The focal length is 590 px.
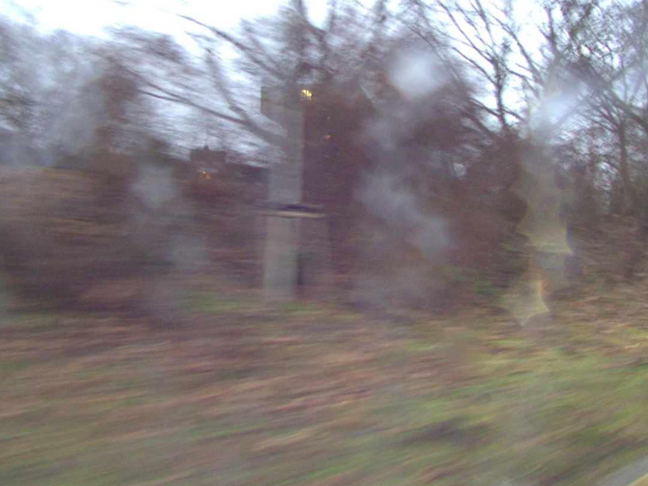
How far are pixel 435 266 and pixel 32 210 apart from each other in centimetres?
547

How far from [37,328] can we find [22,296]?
1.17 ft

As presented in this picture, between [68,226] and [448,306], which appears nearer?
[68,226]

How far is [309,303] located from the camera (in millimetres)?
6811

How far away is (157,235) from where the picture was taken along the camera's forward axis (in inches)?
262

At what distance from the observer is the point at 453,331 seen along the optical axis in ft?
23.6

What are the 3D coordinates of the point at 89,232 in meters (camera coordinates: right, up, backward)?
(-2.62, 0.11, -6.44)

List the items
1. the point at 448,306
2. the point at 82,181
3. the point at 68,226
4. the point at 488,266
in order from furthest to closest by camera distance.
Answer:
the point at 488,266 > the point at 448,306 > the point at 82,181 > the point at 68,226

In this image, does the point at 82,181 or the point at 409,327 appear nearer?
the point at 409,327

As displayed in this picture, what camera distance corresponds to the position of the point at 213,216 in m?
8.20

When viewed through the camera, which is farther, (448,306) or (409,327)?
(448,306)

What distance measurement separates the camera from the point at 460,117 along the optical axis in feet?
31.6

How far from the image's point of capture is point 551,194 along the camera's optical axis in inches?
567

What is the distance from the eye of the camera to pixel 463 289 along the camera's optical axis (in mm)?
8736

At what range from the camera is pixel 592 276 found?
1247 centimetres

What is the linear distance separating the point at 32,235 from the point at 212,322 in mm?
1935

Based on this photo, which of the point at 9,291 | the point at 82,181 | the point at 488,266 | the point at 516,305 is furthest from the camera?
the point at 488,266

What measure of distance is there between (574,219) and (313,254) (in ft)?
37.2

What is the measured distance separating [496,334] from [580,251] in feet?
24.8

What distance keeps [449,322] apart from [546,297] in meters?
2.98

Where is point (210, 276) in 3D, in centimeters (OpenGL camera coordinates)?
(-131, -37, -675)

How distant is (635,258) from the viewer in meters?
14.3

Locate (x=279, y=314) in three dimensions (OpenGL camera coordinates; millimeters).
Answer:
(-458, -702, -6045)
